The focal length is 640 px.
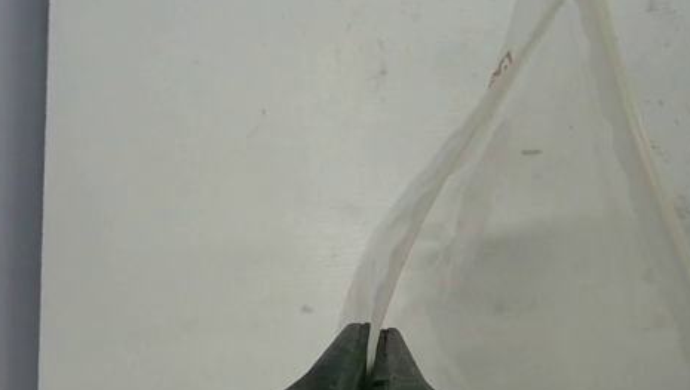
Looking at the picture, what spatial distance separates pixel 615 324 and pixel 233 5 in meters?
0.375

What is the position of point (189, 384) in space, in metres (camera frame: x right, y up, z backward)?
(-0.117, -0.144, -0.482)

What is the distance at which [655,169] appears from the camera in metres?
0.410

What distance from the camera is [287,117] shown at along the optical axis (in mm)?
501

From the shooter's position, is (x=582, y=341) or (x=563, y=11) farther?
(x=563, y=11)

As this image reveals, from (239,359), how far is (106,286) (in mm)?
129

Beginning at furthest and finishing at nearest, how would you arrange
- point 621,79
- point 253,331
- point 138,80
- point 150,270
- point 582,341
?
1. point 138,80
2. point 150,270
3. point 253,331
4. point 621,79
5. point 582,341

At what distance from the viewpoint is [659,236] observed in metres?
0.401

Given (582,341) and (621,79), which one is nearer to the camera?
(582,341)

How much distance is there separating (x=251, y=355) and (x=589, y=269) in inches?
9.77

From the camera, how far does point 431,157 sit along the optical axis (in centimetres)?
46.2

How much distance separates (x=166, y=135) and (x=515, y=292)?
11.77 inches

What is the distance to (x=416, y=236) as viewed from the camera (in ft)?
1.434

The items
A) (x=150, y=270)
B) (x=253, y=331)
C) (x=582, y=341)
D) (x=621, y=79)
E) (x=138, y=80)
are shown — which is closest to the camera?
(x=582, y=341)

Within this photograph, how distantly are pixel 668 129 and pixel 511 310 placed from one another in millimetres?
161

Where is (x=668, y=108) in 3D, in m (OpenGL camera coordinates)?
(0.217, 0.058, -0.421)

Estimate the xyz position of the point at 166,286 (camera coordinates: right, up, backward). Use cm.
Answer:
(-13.6, -7.2, -50.3)

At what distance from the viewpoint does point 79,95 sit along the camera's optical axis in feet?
1.837

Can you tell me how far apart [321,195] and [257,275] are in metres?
0.076

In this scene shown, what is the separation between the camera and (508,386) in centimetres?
39.3

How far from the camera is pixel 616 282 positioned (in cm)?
39.9

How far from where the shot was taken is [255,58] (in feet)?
1.702

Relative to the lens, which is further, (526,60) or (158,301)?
(158,301)
